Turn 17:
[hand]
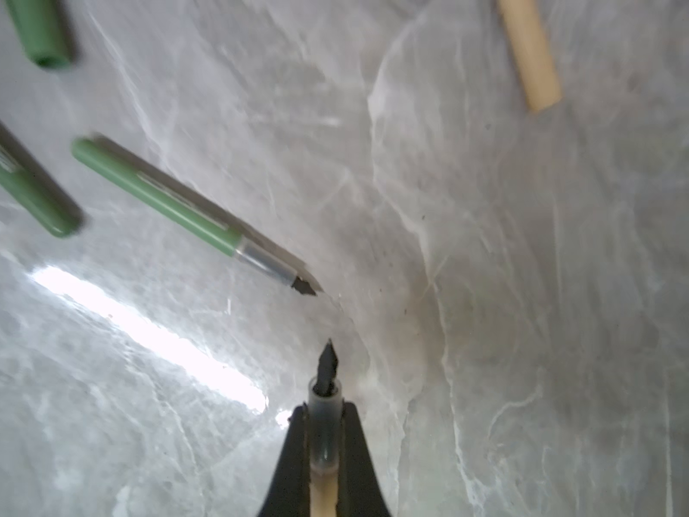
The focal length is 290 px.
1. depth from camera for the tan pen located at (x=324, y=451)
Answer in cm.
Depth: 7.2 cm.
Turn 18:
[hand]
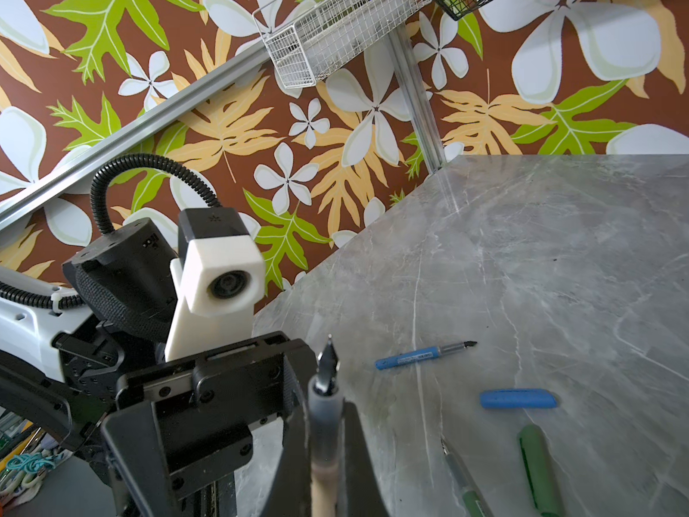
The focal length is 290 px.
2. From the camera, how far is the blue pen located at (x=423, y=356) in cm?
It's 36.0 cm away.
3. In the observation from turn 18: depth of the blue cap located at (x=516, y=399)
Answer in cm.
It's about 28.2 cm away.
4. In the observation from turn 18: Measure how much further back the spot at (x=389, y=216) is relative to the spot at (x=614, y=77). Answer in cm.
The spot at (x=389, y=216) is 24.9 cm farther back.
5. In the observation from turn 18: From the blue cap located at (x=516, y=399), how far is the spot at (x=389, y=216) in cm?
Close to 45.8 cm.
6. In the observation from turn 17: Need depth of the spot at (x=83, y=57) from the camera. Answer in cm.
Somewhere near 11.6 cm.
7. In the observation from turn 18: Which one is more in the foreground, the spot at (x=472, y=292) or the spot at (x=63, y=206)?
The spot at (x=472, y=292) is nearer.
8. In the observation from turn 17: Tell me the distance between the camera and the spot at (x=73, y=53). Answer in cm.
Approximately 11.5 cm.
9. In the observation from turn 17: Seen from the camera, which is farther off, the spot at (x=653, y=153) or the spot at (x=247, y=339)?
That would be the spot at (x=653, y=153).
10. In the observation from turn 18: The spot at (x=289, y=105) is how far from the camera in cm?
61.3 cm from the camera.
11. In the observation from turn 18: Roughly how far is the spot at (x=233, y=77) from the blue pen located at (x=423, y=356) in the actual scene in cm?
approx 55.2 cm
